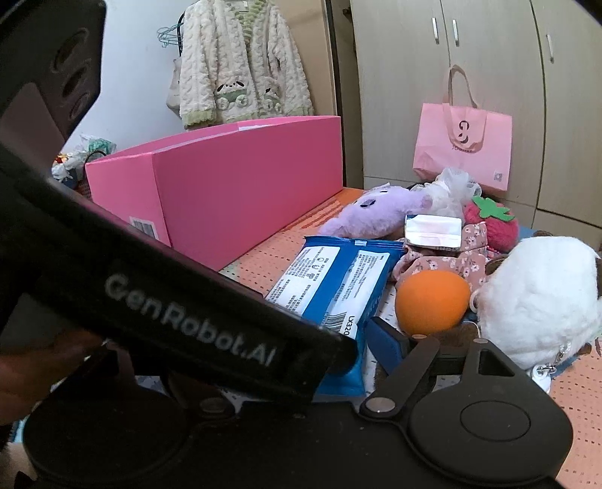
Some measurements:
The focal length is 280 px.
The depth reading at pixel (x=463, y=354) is 8 cm.
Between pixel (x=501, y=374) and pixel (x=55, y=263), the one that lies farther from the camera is pixel (x=501, y=374).
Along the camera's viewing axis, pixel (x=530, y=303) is 9 cm out.
